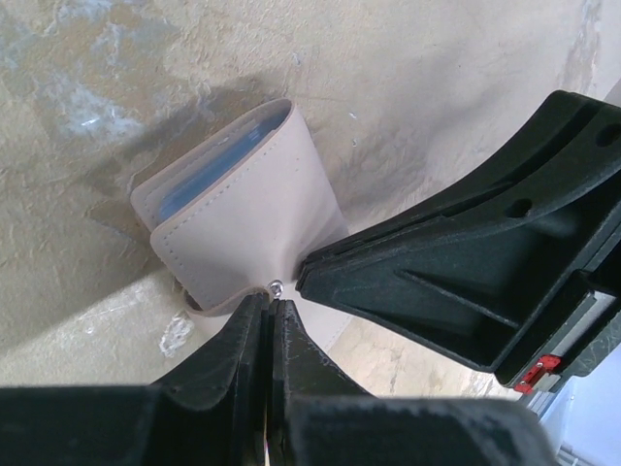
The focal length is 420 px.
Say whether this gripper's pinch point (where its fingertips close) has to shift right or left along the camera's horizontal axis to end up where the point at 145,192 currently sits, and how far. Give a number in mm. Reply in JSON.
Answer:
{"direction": "left", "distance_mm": 43}

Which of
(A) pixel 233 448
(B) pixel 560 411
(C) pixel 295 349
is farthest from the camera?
(B) pixel 560 411

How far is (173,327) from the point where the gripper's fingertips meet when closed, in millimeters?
49

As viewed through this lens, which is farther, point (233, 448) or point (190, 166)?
point (190, 166)

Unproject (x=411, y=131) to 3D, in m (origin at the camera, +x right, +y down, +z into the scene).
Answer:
(0.058, -0.059, 0.244)

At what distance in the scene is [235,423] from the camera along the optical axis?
0.199ft

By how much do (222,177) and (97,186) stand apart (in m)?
0.042

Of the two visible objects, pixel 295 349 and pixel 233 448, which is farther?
pixel 295 349

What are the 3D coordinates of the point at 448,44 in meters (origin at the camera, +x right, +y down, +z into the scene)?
(0.081, -0.110, 0.247)

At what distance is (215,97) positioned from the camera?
0.156 meters

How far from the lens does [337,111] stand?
200 mm

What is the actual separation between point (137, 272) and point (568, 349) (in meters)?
0.158

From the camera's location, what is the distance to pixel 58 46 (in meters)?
0.118

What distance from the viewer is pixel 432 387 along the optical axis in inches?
14.11

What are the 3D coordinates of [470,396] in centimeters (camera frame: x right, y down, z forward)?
(16.3, 16.8, 43.0)

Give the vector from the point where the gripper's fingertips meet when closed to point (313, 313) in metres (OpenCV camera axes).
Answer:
(0.015, 0.009, 0.035)

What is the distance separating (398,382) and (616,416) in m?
0.643

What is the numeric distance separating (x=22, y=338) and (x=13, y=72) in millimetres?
82

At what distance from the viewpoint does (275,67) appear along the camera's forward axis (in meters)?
0.170

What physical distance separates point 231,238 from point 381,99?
0.123 meters

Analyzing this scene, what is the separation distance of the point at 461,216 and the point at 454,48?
149 millimetres

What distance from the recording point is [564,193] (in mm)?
132

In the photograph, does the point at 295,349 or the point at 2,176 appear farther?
the point at 2,176

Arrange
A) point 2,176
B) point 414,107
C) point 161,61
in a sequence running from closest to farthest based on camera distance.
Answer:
point 2,176 < point 161,61 < point 414,107

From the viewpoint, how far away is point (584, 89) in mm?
420

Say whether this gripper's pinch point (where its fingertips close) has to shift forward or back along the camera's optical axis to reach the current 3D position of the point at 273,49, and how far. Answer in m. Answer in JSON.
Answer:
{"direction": "forward", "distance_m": 0.020}

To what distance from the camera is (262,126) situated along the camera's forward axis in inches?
6.21
